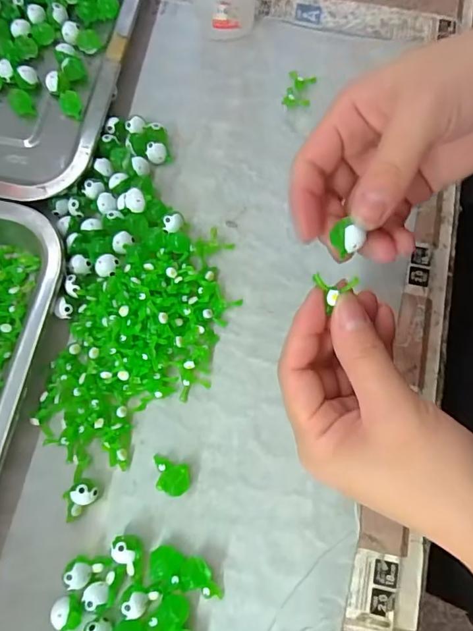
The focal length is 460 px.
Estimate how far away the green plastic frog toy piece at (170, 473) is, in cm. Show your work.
Endpoints: (171, 460), (172, 496)
True size ≈ 2.1 cm
Size in the image = sqrt((172 - 171)^2 + (496 - 460)^2) = 36 px
Depth = focal length * true size / size in the image = 460 * 2.1 / 36 = 26.8 cm
